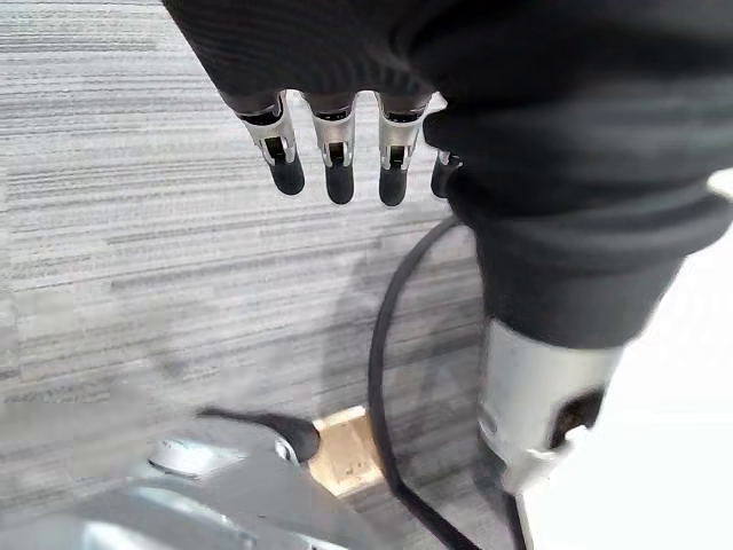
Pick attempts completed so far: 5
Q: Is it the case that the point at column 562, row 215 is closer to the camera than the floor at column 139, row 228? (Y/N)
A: Y
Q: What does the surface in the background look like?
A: It is a grey surface with a streaky, striped pattern.
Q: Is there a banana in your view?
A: No, there isn't.
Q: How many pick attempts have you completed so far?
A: I have completed 5 pick attempts so far.
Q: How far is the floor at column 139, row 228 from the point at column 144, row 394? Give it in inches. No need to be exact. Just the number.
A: 10
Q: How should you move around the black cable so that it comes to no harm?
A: Move slowly and keep the cable slack, so that it doesn't snag or get pulled tight.
